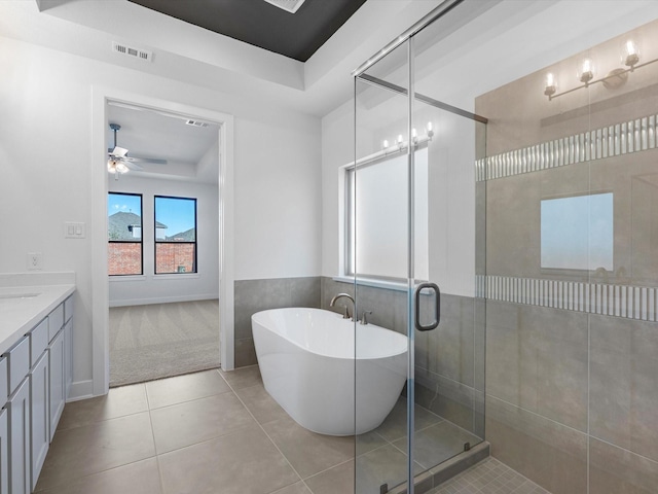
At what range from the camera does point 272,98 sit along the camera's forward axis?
3328 mm

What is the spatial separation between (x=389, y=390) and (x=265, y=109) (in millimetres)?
2967

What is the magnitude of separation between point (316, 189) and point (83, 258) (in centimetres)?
227

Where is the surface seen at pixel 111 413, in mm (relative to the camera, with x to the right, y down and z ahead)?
(-1565, 1195, 2385)

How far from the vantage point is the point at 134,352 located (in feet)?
12.0

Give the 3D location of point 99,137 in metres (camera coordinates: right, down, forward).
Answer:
(-1.83, -0.87, 2.64)

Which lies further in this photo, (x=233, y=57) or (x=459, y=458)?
(x=233, y=57)

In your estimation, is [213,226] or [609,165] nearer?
[609,165]

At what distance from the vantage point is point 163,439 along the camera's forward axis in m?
2.06

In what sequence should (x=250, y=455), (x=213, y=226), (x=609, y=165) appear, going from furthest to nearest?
(x=213, y=226) → (x=250, y=455) → (x=609, y=165)

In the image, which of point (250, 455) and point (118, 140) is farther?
point (118, 140)

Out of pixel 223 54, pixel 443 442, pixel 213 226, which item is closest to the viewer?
pixel 443 442

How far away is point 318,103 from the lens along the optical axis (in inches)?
136

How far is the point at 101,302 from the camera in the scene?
8.74 ft

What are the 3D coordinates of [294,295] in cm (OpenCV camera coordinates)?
(-38, 53, 361)

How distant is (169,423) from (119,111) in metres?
3.71

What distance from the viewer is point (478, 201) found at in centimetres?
165

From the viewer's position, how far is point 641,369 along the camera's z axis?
1.23 m

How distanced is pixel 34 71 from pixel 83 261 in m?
1.44

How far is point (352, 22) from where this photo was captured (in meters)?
2.50

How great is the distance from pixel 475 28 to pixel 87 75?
2.83 metres

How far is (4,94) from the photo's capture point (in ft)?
7.76

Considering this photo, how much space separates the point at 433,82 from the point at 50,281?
9.66ft
